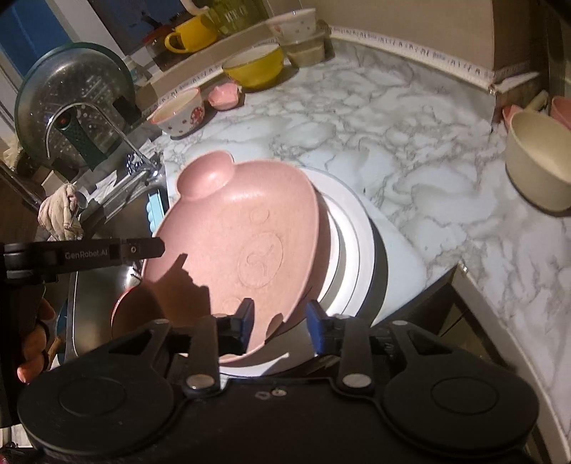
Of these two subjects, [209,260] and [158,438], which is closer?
[158,438]

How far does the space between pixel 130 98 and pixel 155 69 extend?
0.13 metres

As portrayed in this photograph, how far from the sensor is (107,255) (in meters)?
0.14

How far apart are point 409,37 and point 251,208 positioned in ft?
1.18

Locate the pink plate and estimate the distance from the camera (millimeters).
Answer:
[243,236], 224 millimeters

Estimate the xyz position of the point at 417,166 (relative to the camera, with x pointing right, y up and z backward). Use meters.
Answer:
(0.146, 0.083, -0.250)

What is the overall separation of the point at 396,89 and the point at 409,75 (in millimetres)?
39

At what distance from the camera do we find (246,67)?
0.41m

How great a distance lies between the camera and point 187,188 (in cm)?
26.8

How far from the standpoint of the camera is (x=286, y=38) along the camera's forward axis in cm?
41.7

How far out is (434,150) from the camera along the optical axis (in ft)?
0.83

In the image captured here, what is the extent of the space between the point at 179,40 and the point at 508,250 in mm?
671

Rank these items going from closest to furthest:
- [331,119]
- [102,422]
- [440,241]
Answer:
[102,422]
[440,241]
[331,119]

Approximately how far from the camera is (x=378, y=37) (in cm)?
33.5

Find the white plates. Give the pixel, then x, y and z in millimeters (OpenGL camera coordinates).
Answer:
(353, 236), at (58, 6, -205)

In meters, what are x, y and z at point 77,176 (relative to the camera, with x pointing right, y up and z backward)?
(-0.491, 0.162, -0.490)

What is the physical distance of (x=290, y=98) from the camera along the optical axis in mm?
413

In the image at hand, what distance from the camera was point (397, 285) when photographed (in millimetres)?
197

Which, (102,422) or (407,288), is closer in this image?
(102,422)
